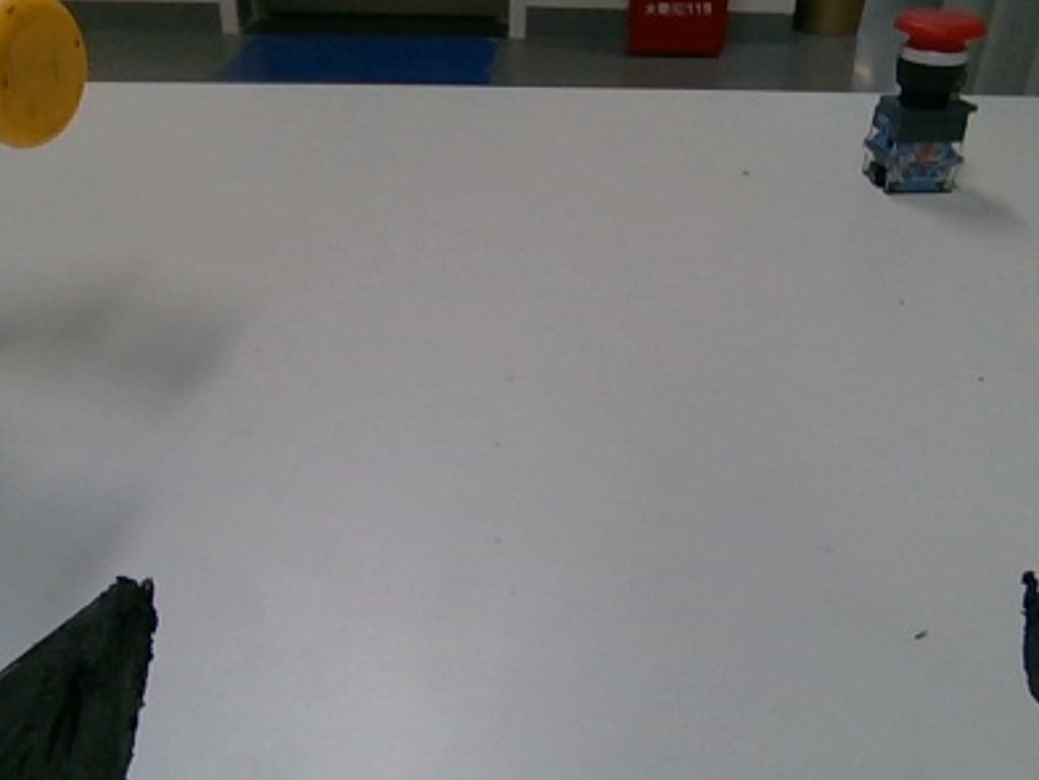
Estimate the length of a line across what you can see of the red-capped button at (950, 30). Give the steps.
Actual span ≈ 3.5 cm
Edge pixels: (900, 30), (984, 30)
Span in pixels = 984 - 900 = 84 px
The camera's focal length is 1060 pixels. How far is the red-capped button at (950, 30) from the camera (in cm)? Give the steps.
Distance = focal length · actual span / span in pixels = 1060 · 3.5 / 84 = 44.2 cm
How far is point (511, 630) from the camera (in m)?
0.241
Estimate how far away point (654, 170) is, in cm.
49.8
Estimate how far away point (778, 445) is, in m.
0.305
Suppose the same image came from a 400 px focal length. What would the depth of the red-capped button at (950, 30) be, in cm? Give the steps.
Distance = focal length · actual span / span in pixels = 400 · 3.5 / 84 = 16.7 cm
